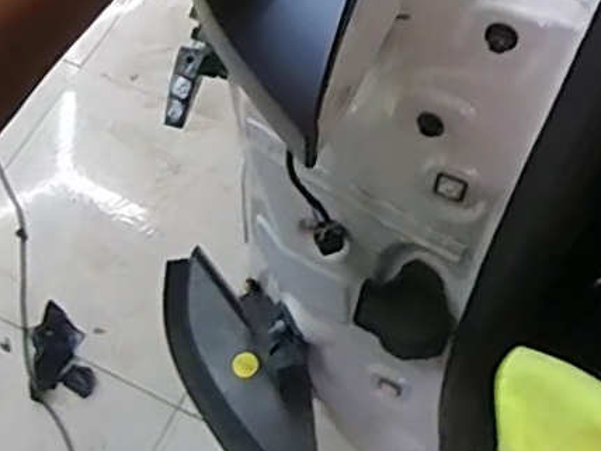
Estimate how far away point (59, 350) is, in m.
1.56
